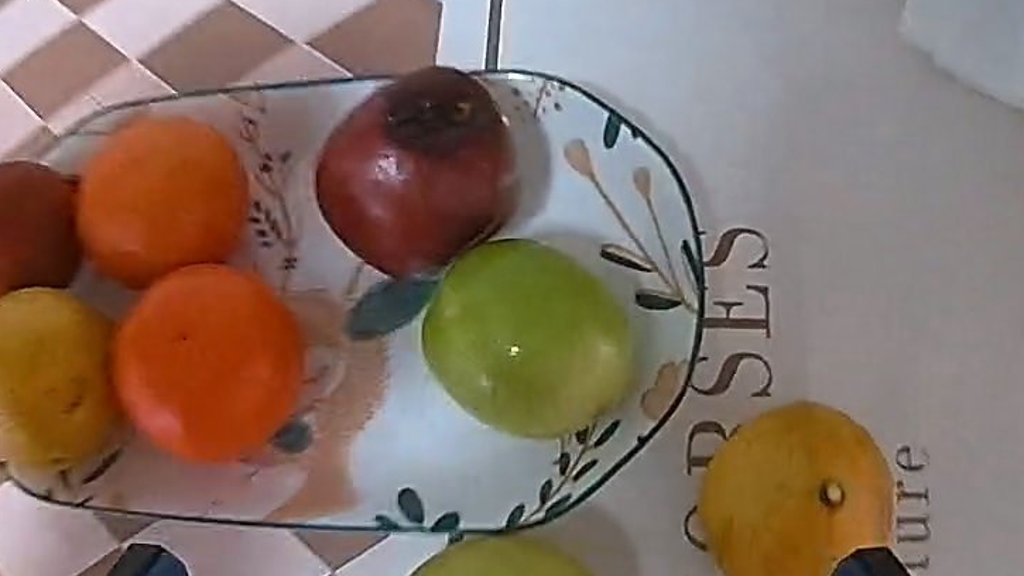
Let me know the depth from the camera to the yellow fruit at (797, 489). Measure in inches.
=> 8.5 inches
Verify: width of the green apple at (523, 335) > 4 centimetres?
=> Yes
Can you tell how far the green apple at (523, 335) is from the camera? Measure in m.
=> 0.237 metres
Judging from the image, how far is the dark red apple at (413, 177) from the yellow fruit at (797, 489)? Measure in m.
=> 0.137 metres
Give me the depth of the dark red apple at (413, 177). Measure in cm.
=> 24.8 centimetres
